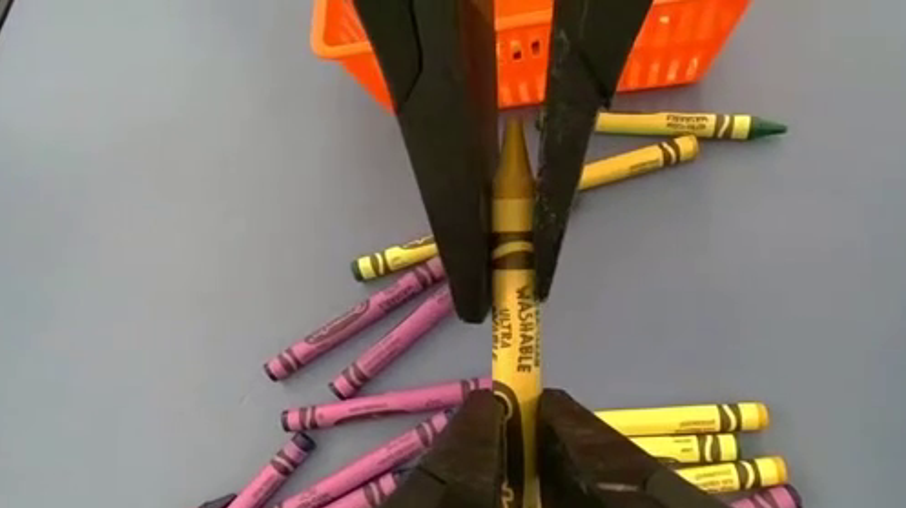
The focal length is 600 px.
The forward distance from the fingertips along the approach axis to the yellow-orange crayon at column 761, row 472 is 5.6 cm.
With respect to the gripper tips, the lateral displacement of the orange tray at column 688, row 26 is 6.6 cm right.
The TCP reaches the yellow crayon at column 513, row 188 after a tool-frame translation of 0.2 cm left, 4.3 cm up and 0.3 cm forward.
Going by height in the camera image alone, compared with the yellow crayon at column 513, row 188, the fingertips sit lower.
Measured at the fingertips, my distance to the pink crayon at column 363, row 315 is 12.6 cm.
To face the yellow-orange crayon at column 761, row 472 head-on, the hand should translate 8.1 cm right and 4.9 cm down.
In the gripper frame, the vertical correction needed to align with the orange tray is 8.0 cm up.
